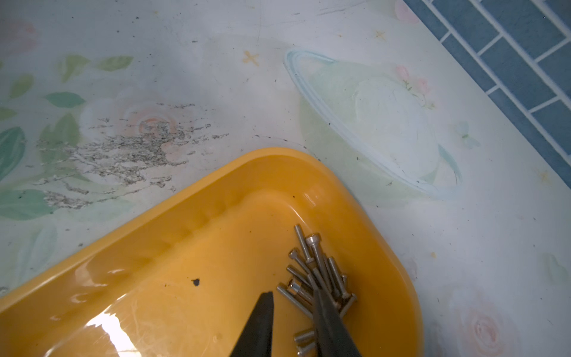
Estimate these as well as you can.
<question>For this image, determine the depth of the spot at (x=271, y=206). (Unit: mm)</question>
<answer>190 mm.</answer>
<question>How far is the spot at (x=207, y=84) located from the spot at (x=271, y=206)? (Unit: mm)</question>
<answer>142 mm.</answer>
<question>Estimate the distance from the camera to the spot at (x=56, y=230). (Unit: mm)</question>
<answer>148 mm.</answer>
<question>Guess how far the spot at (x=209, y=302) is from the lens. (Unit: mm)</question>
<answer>155 mm.</answer>
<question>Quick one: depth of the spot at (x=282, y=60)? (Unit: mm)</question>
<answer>253 mm.</answer>
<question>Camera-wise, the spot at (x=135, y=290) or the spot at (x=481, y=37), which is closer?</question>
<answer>The spot at (x=135, y=290).</answer>
